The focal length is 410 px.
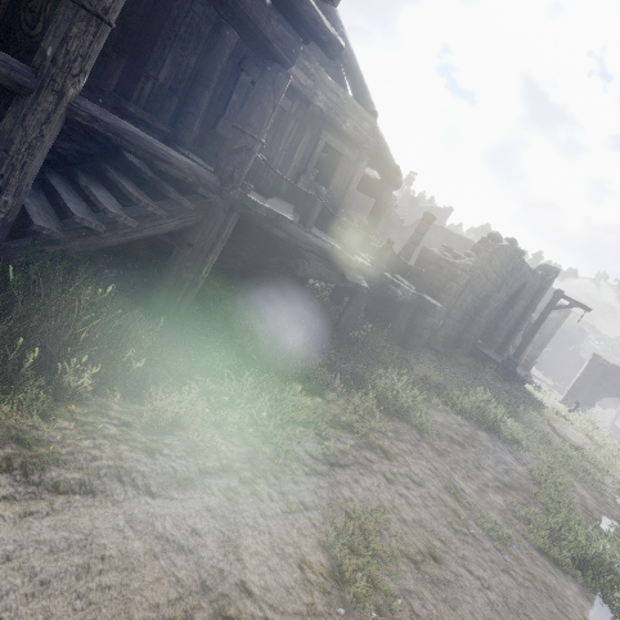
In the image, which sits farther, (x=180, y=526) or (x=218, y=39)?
(x=218, y=39)

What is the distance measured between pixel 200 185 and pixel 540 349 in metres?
38.5

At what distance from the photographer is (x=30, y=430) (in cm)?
306

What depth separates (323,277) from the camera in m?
8.00

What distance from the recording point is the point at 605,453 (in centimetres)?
1406

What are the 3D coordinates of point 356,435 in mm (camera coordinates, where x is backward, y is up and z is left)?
(-5458, -1603, -625)

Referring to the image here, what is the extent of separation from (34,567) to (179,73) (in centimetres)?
696

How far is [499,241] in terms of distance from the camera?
1544 cm

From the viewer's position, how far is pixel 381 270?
957 centimetres

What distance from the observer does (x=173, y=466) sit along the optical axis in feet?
11.1

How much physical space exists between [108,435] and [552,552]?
550 centimetres

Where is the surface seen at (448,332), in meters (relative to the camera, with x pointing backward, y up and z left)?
(-16.23, -0.84, -5.53)

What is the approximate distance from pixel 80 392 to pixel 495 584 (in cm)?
441

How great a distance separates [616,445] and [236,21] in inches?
916

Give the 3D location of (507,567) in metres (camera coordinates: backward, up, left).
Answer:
(-4.67, -2.82, -2.19)

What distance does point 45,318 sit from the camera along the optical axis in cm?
404

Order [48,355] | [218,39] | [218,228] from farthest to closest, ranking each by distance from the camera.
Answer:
[218,39], [218,228], [48,355]

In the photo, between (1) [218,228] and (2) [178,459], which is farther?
(1) [218,228]

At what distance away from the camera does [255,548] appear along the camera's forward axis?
10.3 feet

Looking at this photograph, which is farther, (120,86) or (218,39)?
(218,39)

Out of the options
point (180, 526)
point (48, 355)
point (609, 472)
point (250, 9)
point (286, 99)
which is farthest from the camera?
point (609, 472)

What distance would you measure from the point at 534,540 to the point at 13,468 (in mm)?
5857

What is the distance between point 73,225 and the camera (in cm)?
489
